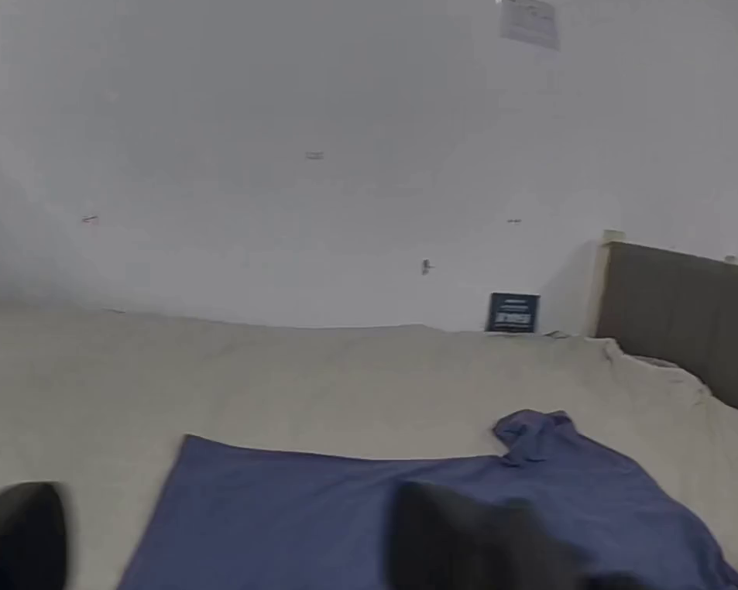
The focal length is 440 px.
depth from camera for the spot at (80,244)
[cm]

107.1

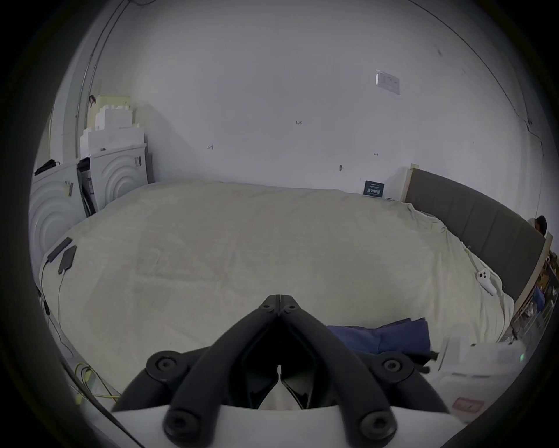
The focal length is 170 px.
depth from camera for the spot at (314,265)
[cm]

40.1

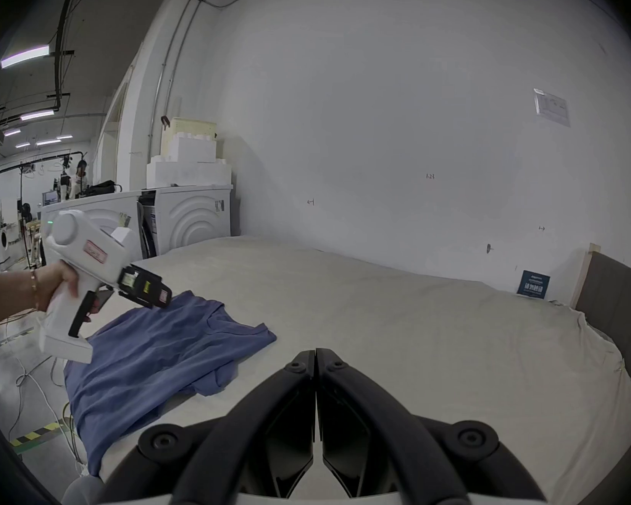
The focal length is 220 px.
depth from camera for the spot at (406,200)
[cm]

97.8

